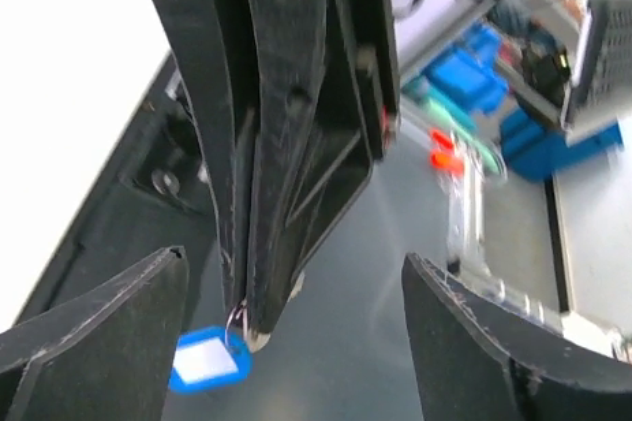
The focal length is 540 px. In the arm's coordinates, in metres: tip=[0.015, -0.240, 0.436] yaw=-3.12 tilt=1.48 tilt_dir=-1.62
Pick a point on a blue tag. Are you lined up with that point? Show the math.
Blue tag: pixel (208, 364)
Spot straight below the gripper: (222, 306)
Error right in the picture ≈ 0.006 m (as if seen from straight overhead; perspective puts the point's pixel left of the landing spot)
Error up in the picture ≈ -0.014 m
Picture right, in the arm's axes = (cos(yaw), sin(yaw)) = (cos(-3.12), sin(-3.12)) = (-1.000, -0.022)
Picture up, in the arm's axes = (-sin(yaw), cos(yaw)) = (0.022, -1.000)
Move = error right * picture right + error up * picture up = 0.006 * (-1.000, -0.022) + (-0.014) * (0.022, -1.000) = (-0.006, 0.014) m
Goal = tip + move = (0.015, -0.240) + (-0.006, 0.014) = (0.009, -0.226) m
Distance to move = sqrt((-0.006)^2 + 0.014^2) = 0.015 m
Lined up (within 0.02 m)? 0.015 < 0.02, so yes
